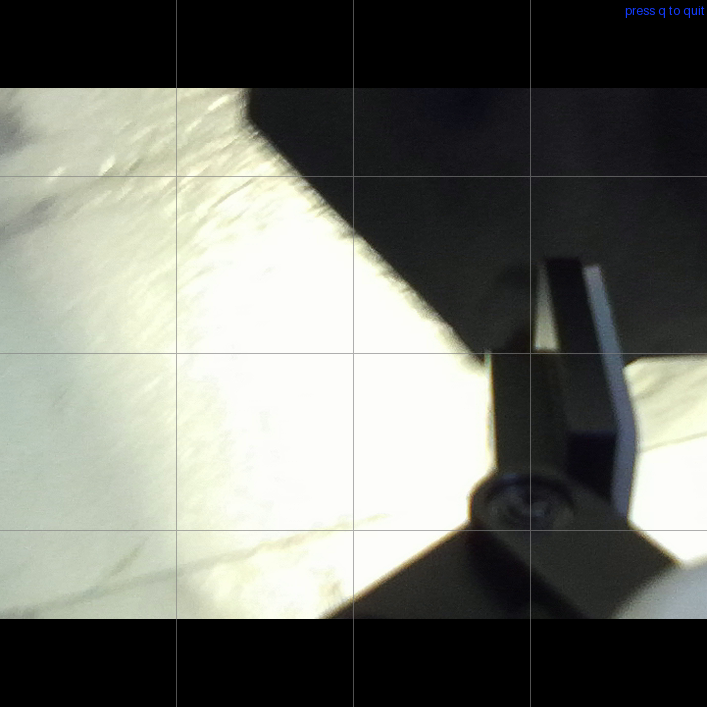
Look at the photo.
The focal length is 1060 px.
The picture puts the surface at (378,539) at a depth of 29.6 centimeters.
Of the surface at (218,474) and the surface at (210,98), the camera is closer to the surface at (210,98).
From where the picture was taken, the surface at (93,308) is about 28.0 centimeters away.
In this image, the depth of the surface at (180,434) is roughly 29.2 centimeters.
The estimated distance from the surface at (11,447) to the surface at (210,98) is 11.6 centimeters.
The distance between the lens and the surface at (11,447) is 30.2 centimeters.
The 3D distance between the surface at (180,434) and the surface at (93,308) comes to 4.1 centimeters.
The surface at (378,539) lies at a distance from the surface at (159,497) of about 6.2 centimeters.
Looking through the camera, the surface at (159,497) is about 30.1 centimeters away.
